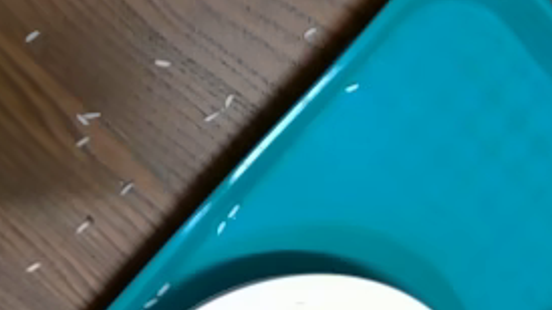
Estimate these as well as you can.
Tell me the distance from the viewpoint to point (323, 230). Measure in cm.
Answer:
29.2cm.
Tell me the distance from the camera to point (468, 79). Measure in cm.
Answer:
29.8cm.
Distance of point (528, 37) relative to point (323, 302)? Measure in cm.
Answer:
14.6cm.
